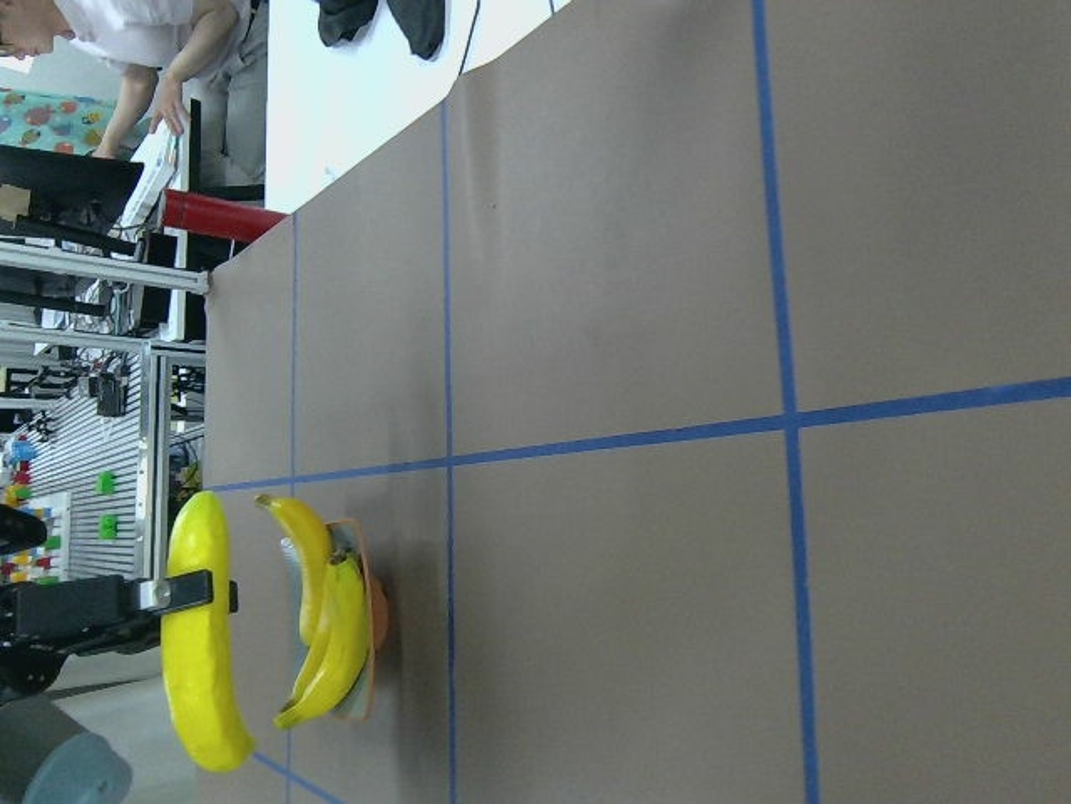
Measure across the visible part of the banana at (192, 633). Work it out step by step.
Physical span: about 4.4 cm
Edges: (161, 638), (228, 629)
Span in the image = sqrt((228 - 161)^2 + (638 - 629)^2) = 68 px
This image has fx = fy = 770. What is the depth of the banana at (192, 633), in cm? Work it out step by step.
Distance from the camera = focal length * physical span / span in the image = 770 * 4.4 / 68 = 49.8 cm
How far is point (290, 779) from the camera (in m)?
1.06
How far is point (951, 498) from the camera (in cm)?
43.0
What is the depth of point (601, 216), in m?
0.66
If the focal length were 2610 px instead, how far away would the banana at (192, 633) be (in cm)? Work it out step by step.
Distance from the camera = focal length * physical span / span in the image = 2610 * 4.4 / 68 = 168.9 cm
